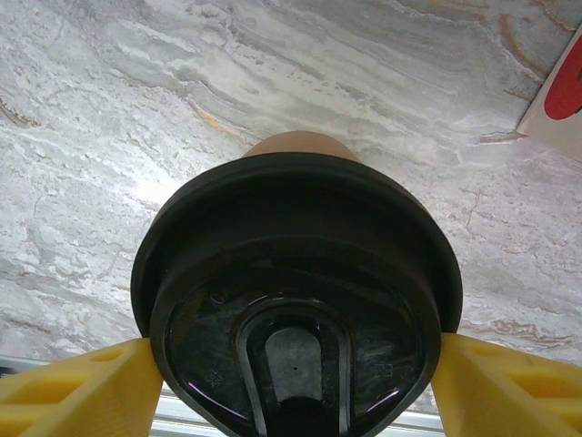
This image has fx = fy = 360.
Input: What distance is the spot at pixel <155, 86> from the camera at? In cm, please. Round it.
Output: 16
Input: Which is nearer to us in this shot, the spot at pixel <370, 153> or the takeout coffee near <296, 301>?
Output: takeout coffee near <296, 301>
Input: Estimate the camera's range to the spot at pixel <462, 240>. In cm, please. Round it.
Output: 19
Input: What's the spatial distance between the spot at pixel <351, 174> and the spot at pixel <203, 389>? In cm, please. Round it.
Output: 6
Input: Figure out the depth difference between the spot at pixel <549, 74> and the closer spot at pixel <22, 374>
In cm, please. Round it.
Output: 8
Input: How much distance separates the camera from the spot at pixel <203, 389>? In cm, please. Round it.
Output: 9
